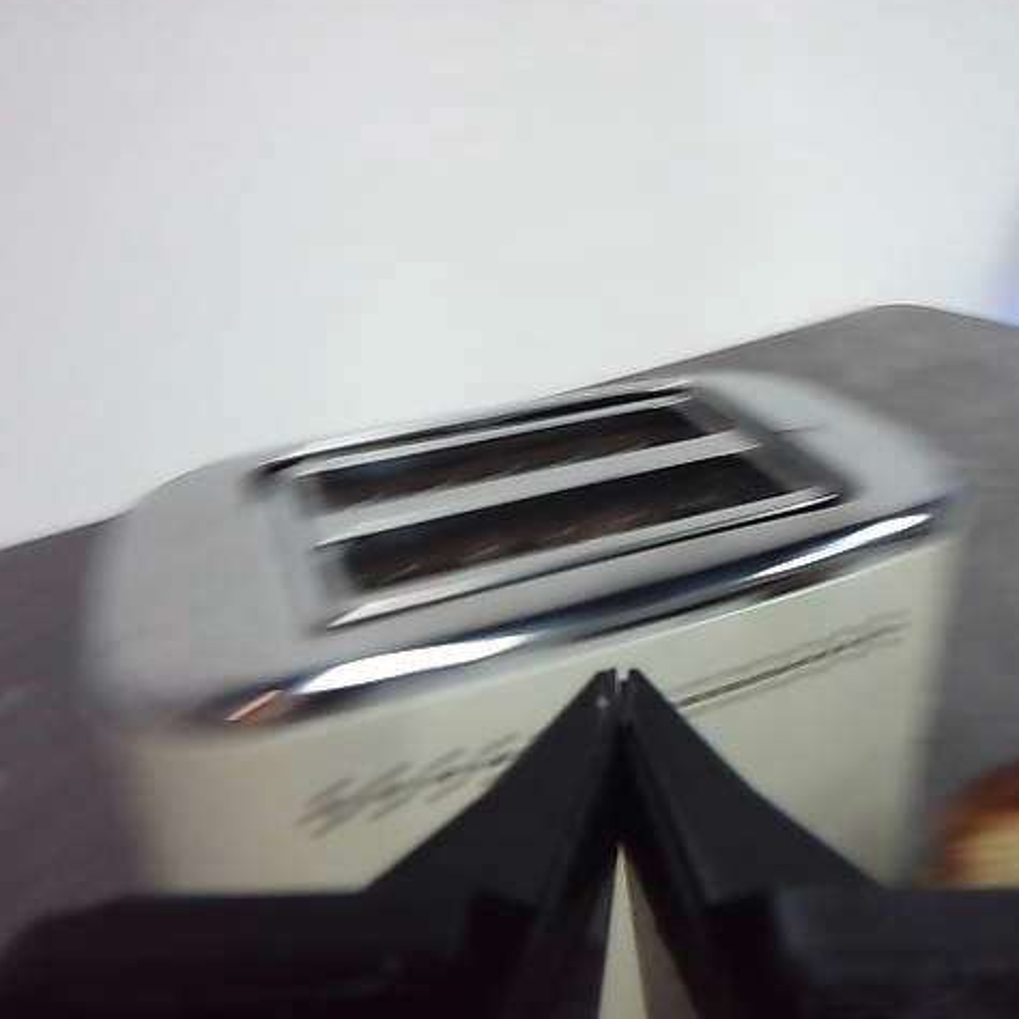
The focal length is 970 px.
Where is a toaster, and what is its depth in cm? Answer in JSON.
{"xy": [336, 626], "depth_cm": 23.1}
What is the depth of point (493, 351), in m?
0.83
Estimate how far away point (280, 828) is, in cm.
22.5
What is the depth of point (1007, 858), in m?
0.37
